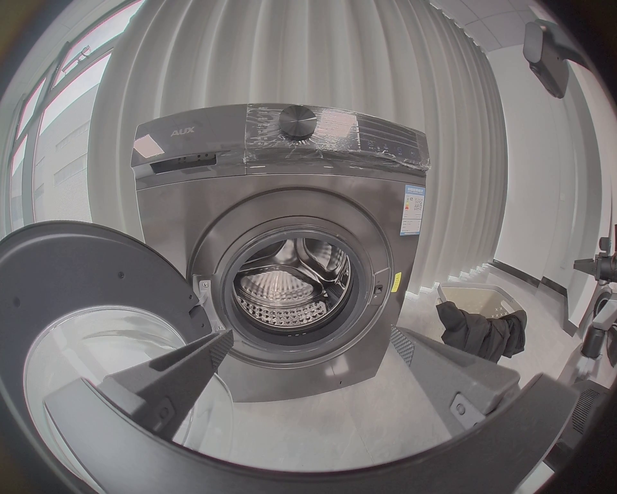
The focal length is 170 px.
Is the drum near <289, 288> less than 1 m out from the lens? yes
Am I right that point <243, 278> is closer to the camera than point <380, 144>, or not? no
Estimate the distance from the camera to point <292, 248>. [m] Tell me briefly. Roughly 0.600 m.
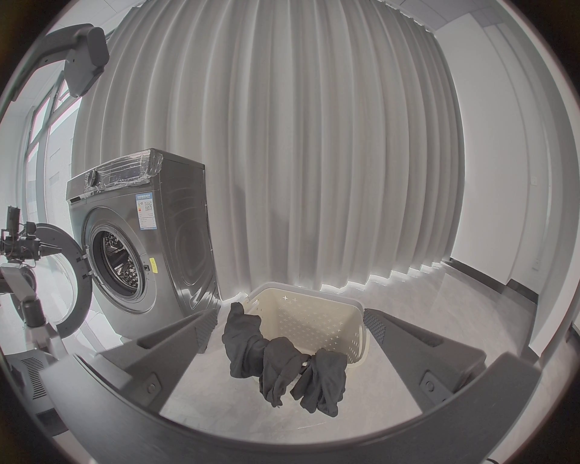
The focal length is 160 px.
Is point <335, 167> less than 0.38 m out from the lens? no
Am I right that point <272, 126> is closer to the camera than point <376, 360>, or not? no
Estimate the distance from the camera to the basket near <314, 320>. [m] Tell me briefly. Roughly 0.551 m.
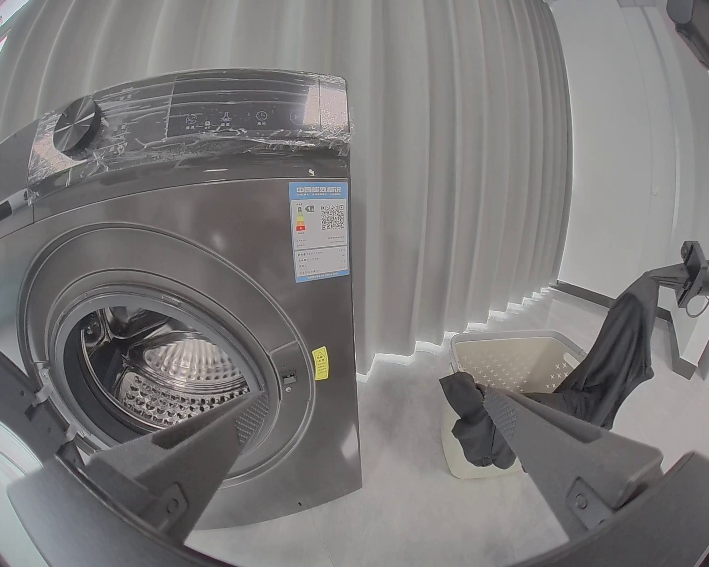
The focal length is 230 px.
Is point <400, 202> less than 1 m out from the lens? yes
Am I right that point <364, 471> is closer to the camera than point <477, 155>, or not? yes
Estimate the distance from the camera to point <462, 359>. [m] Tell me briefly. Roughly 0.593 m.
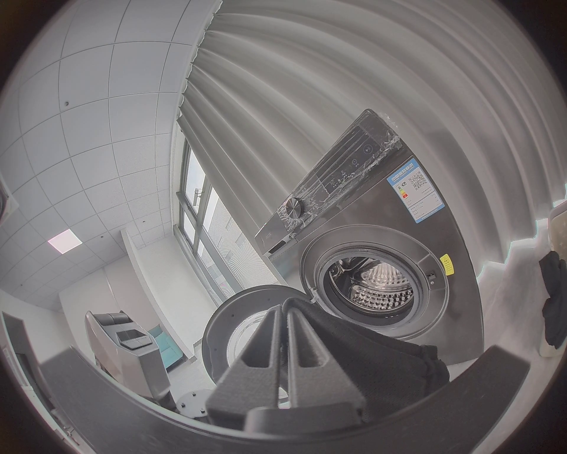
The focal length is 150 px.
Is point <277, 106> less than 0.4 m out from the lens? no
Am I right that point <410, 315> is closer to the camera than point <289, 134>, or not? yes
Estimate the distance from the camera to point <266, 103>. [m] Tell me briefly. Roughly 0.855 m.
